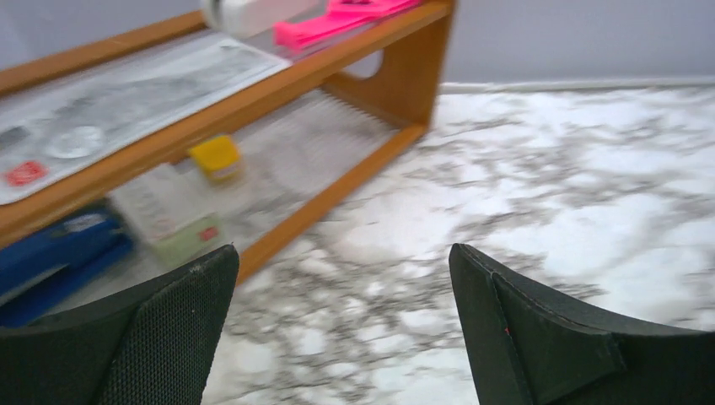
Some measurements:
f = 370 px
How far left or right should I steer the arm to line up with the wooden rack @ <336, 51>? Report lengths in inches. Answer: left: 0.3
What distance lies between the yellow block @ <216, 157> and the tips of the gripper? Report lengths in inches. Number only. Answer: 10.7
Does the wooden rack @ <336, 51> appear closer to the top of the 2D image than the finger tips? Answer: yes
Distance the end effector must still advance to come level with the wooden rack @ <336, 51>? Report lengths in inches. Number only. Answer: 6.9
